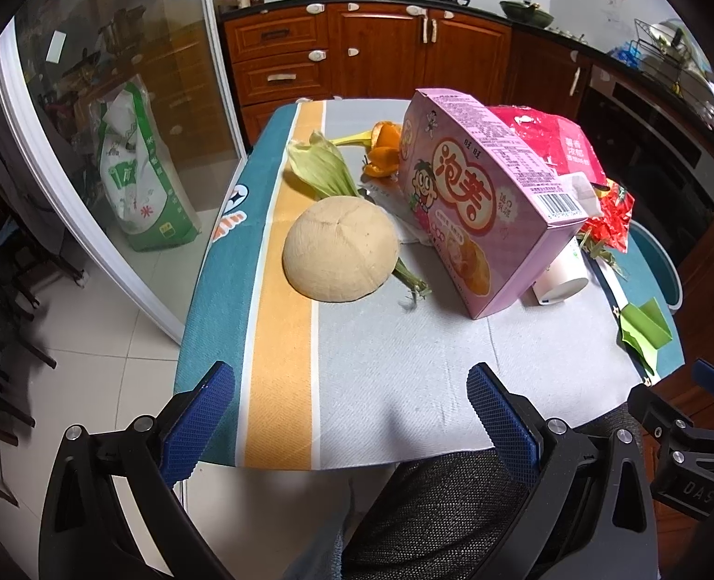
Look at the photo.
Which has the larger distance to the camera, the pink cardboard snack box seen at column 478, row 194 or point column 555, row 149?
Point column 555, row 149 is further.
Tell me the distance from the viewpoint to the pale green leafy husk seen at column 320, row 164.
The depth is 29.7 centimetres.
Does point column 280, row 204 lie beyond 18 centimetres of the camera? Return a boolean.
True
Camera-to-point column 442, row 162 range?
Estimated at 19.7 centimetres.
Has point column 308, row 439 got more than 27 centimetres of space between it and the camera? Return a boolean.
False
